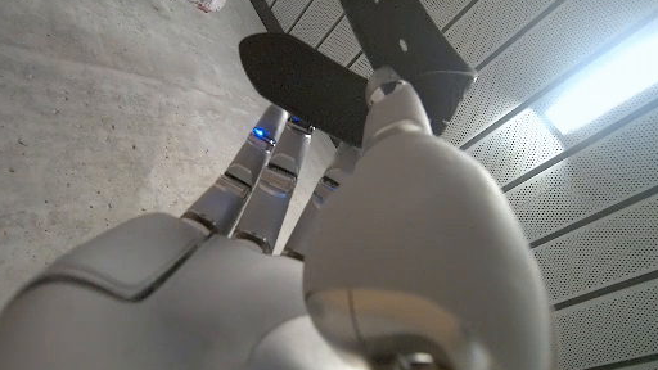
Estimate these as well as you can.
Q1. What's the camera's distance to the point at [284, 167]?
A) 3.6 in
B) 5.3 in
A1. B)

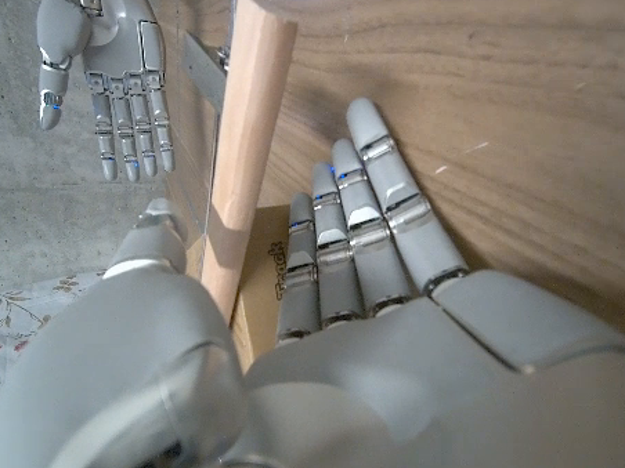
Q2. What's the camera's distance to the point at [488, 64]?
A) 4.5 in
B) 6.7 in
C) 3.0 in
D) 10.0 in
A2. A)

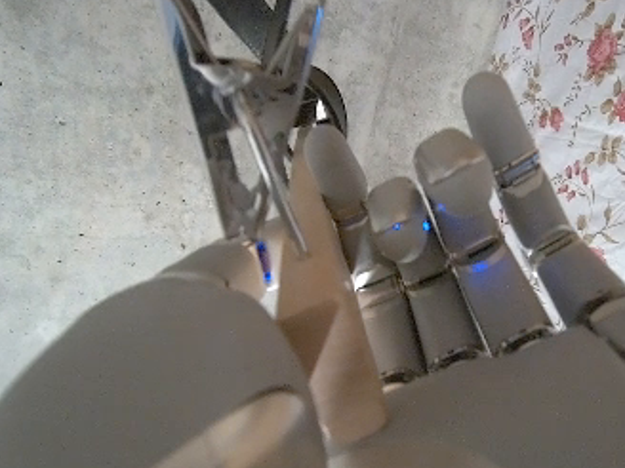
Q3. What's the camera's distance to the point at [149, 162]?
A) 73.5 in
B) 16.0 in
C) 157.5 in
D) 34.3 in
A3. D)

